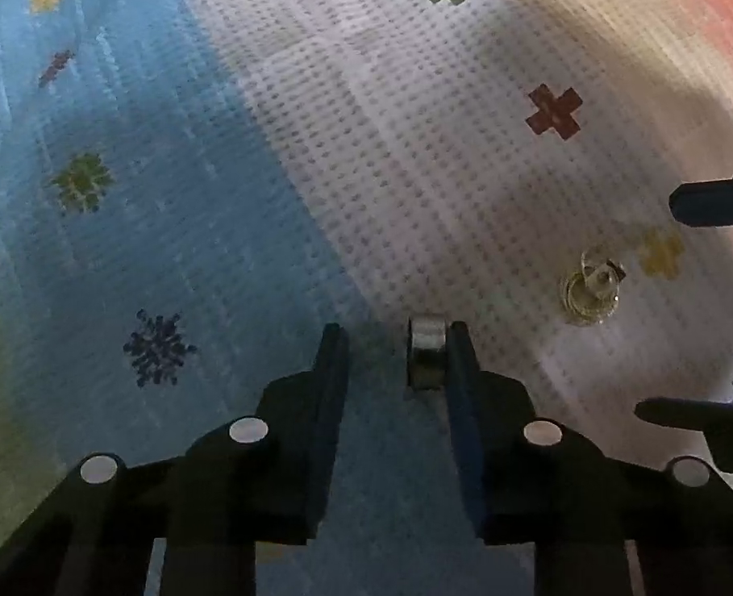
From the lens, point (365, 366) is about 5.0 in away.
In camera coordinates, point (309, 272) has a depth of 5.2 in.
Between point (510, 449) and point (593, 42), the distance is 5.8 in.
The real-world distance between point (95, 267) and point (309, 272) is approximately 2.5 in.
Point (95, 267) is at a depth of 5.1 in.
